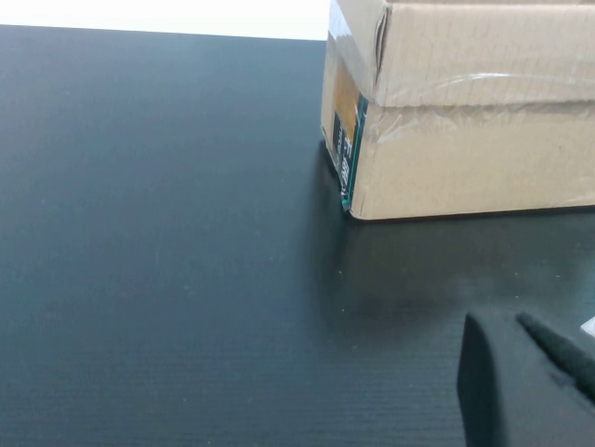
Which object has the greater depth, pixel (488, 178) or pixel (307, 350)?

Pixel (488, 178)

Give the depth of the table at (166, 233) relative to the camera.

Roughly 33.8 centimeters

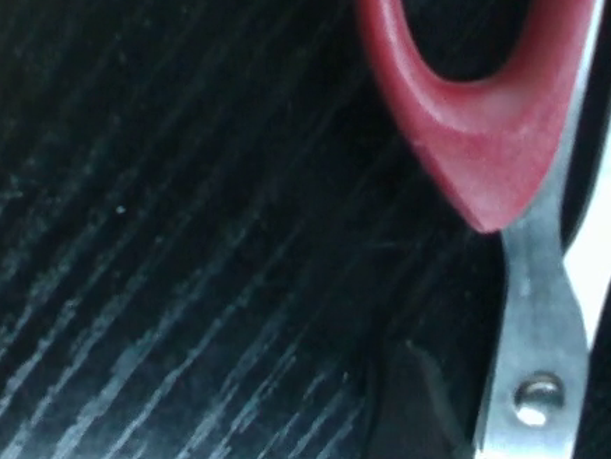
Which object has the greater depth, pixel (525, 98) or the scissors at (537, 399)?

The scissors at (537, 399)

Give the depth of pixel (604, 90) relative to the camera.

Roughly 10.7 centimeters

